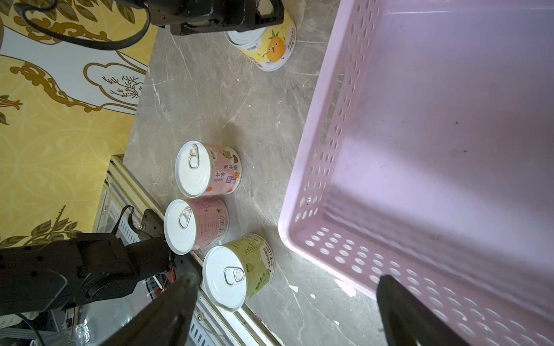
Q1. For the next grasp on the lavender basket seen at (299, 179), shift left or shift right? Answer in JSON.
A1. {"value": "right"}

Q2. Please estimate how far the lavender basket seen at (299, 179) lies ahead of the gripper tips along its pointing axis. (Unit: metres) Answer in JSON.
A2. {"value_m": 0.093}

